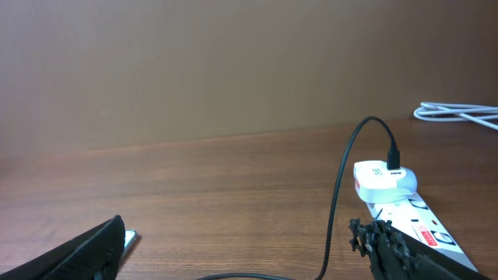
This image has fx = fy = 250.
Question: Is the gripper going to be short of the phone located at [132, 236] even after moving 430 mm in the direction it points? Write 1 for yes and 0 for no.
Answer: 0

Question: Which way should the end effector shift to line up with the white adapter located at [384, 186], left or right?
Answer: right

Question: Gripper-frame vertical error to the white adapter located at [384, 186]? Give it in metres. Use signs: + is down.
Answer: 0.109

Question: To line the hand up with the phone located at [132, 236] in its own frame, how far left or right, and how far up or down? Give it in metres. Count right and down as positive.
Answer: -0.163, 0.202

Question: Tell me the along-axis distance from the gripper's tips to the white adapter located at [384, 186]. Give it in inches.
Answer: 7.3

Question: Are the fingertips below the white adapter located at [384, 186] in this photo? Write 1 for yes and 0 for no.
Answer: 1

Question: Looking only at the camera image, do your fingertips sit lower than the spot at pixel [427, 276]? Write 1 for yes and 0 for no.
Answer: 0

